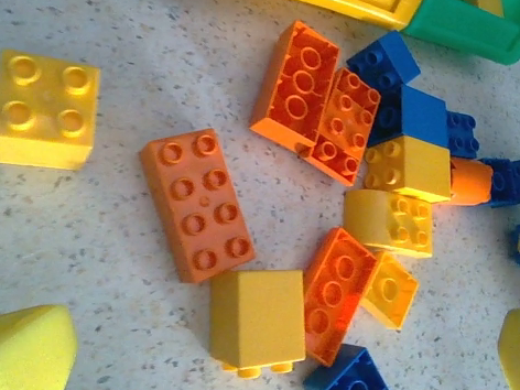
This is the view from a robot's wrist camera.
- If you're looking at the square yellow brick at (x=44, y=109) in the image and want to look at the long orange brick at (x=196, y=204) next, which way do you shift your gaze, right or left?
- Right
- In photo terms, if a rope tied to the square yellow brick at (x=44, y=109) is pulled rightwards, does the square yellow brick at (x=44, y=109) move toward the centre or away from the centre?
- Toward the centre
